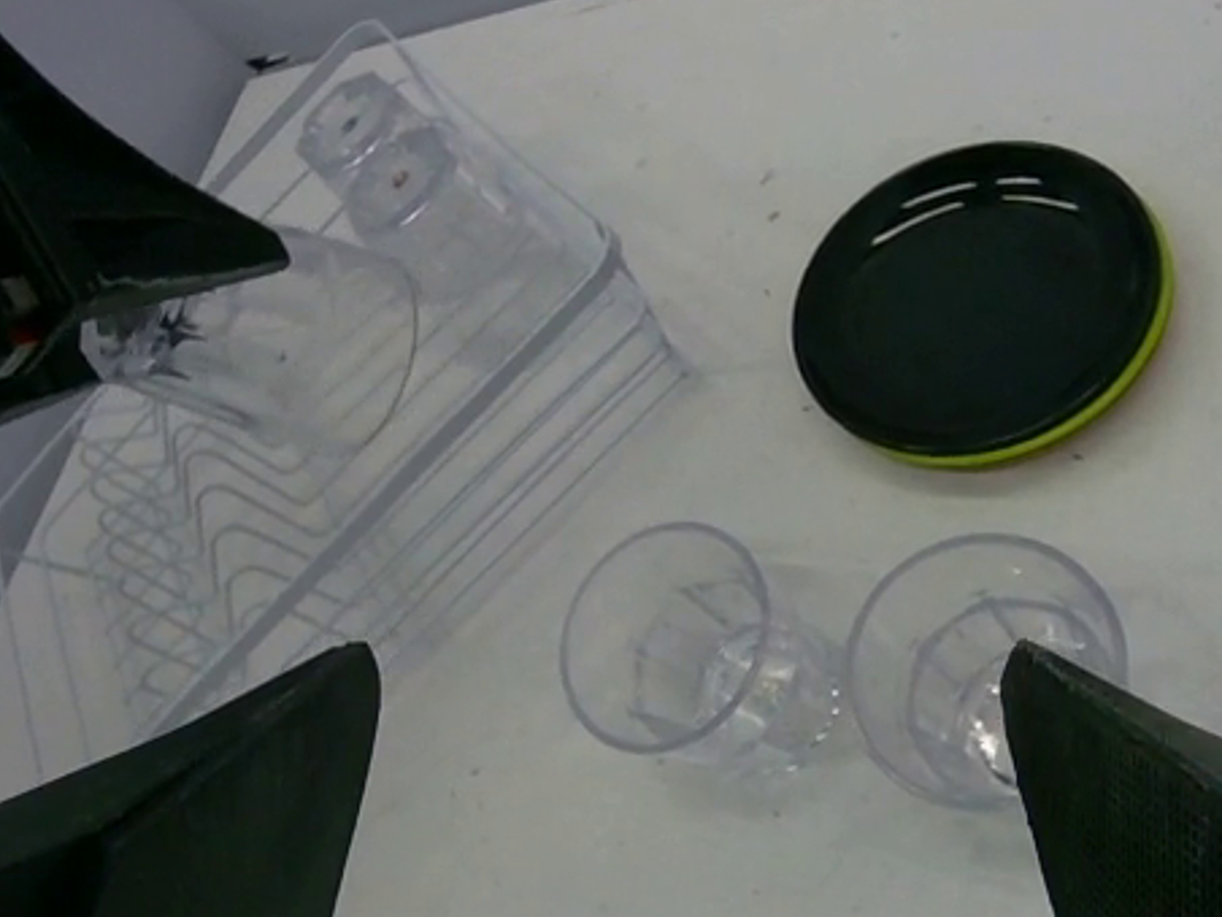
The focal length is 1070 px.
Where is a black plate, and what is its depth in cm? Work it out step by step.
Location: (980, 301)
Opposite edges: (808, 383), (1154, 222)
Apparent size = √((1154 - 808)² + (383 - 222)²) = 382 px
Physical size ≈ 14.7 cm
Distance = focal length × physical size / apparent size = 1070 × 14.7 / 382 = 41.2 cm
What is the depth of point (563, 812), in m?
0.46
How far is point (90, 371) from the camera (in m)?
0.36
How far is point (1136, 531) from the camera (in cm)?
39.0
